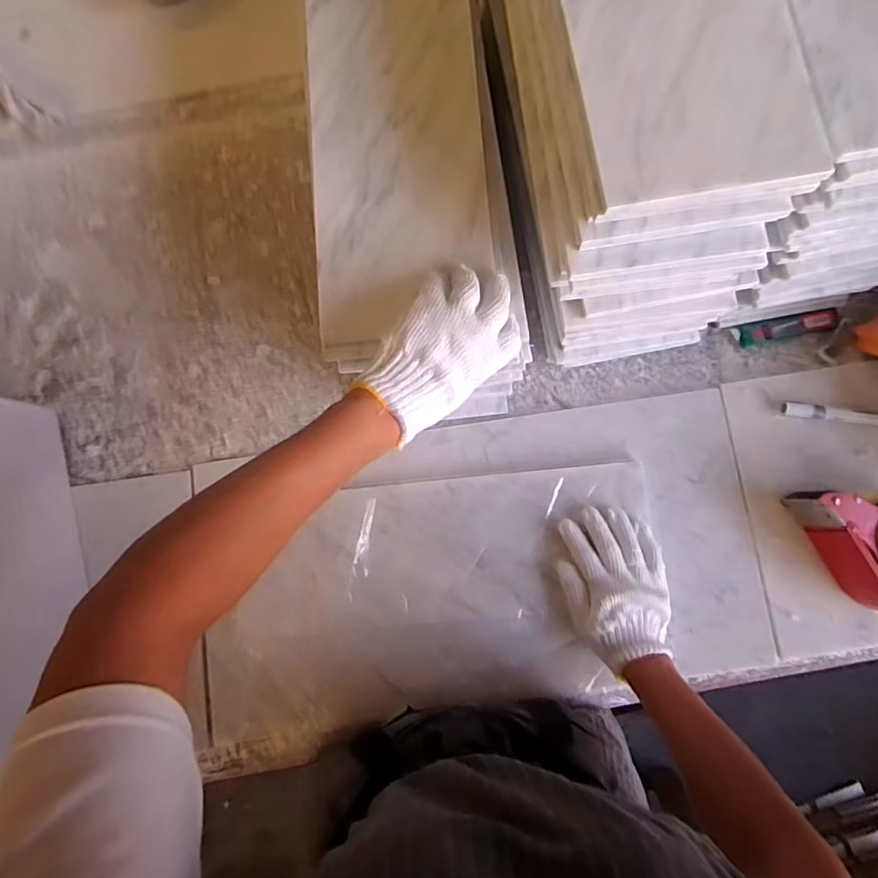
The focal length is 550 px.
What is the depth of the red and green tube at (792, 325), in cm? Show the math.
Edge pixels: (735, 337), (839, 317)
Physical size ≈ 12.2 cm
Size in the image = √((839 − 735)² + (337 − 317)²) = 106 px
Distance from the camera = focal length × physical size ÷ size in the image = 550 × 12.2 ÷ 106 = 63.3 cm
